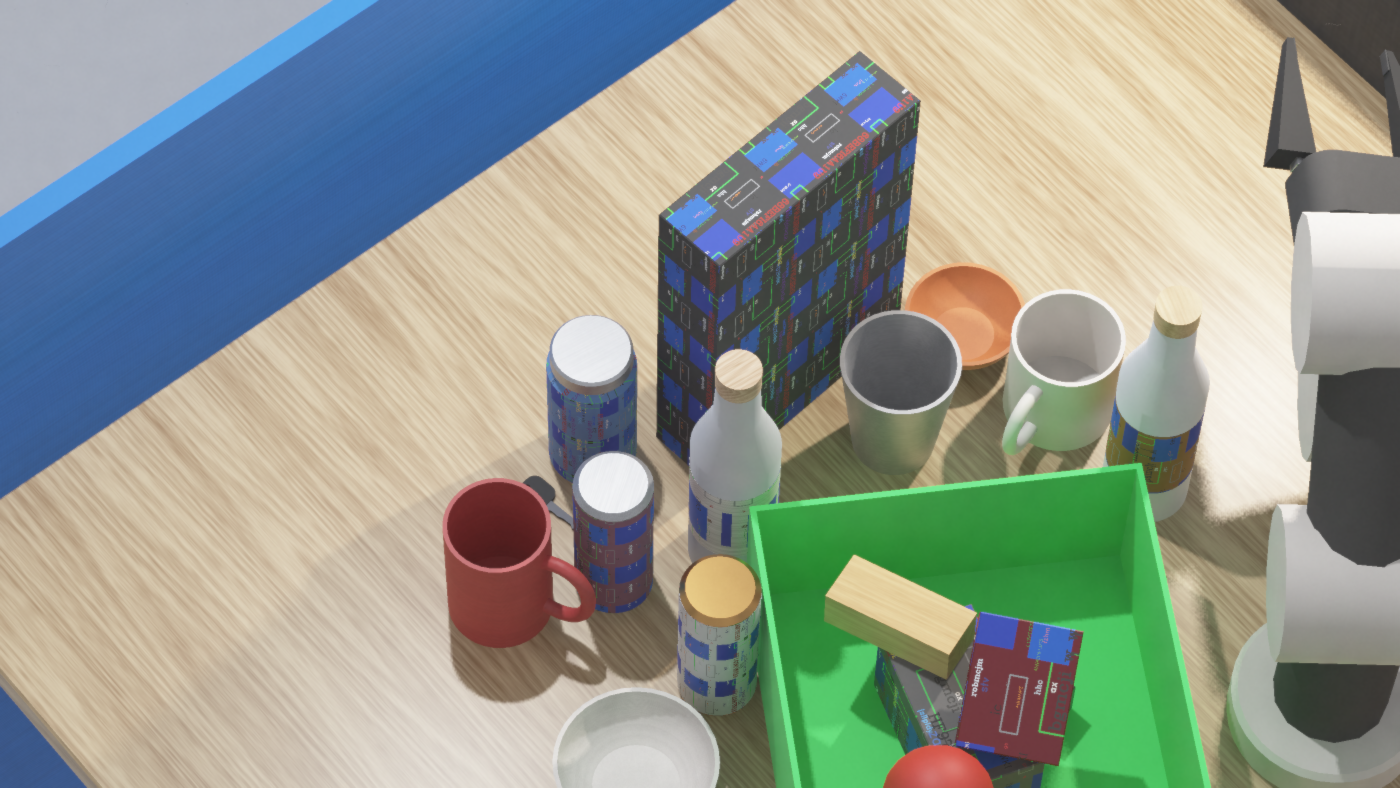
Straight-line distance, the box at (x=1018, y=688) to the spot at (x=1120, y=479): 0.6 ft.
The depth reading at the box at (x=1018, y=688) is 9.5 ft.
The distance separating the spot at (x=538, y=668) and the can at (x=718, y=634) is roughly 0.6 ft.
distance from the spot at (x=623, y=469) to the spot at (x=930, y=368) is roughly 0.8 ft
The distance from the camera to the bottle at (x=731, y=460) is 9.6 ft.
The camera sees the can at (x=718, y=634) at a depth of 9.5 ft.
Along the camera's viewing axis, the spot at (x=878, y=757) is 9.8 ft out.
